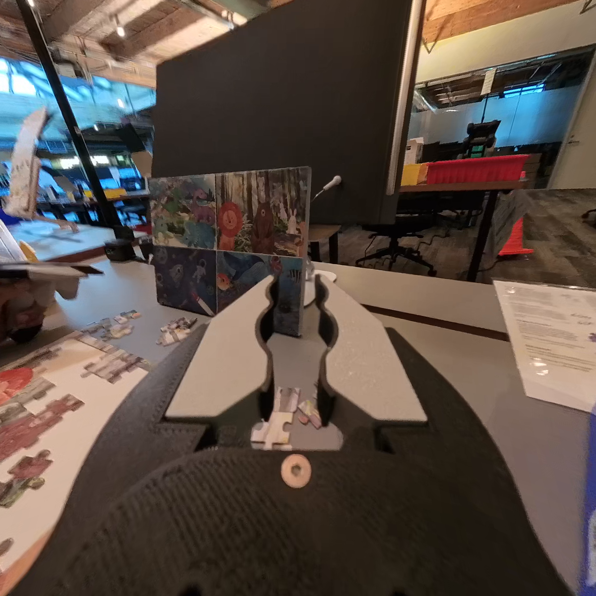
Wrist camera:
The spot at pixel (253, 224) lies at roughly 35.3 cm from the camera.
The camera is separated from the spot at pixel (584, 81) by 406.6 cm.
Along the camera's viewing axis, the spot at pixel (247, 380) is 7.3 cm out.
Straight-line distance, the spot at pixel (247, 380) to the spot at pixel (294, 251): 27.2 cm.
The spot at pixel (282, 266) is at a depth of 34.3 cm.
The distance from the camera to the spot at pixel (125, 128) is 231.3 cm.
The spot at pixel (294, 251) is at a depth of 33.1 cm.
